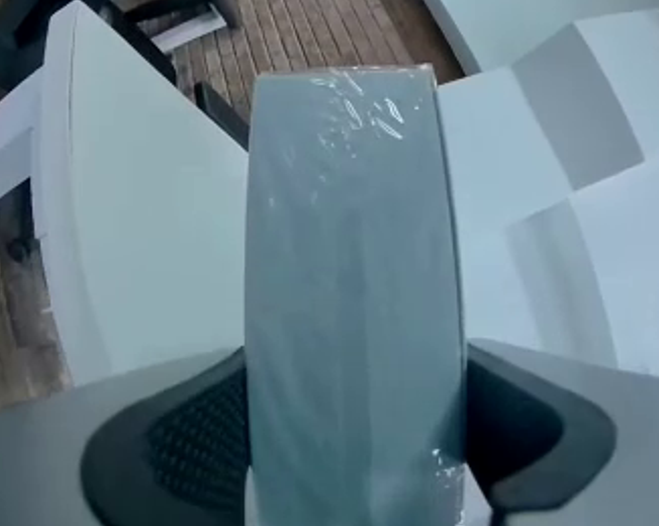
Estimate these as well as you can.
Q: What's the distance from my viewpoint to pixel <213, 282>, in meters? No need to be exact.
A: 0.26 meters
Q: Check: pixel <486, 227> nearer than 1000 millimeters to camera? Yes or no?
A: yes
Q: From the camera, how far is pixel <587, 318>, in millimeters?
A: 787 millimeters
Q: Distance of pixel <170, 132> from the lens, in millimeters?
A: 237 millimeters
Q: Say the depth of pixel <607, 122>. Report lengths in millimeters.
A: 535 millimeters
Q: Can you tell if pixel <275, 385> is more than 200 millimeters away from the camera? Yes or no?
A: no
